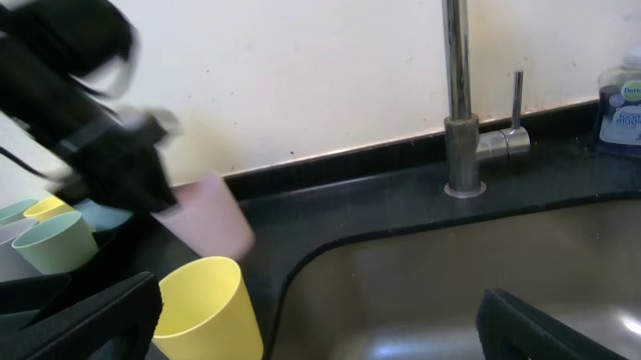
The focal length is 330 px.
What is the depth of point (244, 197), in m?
0.516
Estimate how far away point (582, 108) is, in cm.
43.9
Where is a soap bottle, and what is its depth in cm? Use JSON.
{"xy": [617, 126], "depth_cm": 38.4}
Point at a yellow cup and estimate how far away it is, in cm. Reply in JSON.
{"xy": [207, 326], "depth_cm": 20.4}
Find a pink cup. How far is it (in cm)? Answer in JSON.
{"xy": [205, 220], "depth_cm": 32.7}
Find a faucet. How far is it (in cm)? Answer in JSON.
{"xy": [473, 148], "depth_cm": 36.6}
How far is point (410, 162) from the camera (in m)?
0.473
